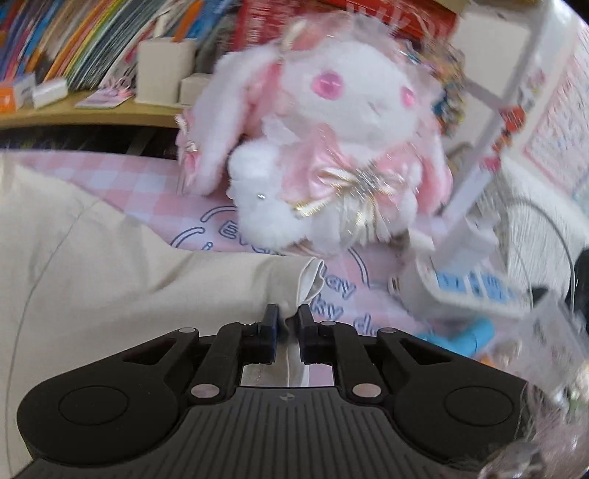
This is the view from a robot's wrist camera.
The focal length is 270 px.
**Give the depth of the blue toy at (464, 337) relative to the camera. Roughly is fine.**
Depth: 164 mm.

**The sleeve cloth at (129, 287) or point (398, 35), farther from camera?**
Farther: point (398, 35)

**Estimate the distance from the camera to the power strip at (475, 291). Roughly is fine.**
Approximately 190 mm.

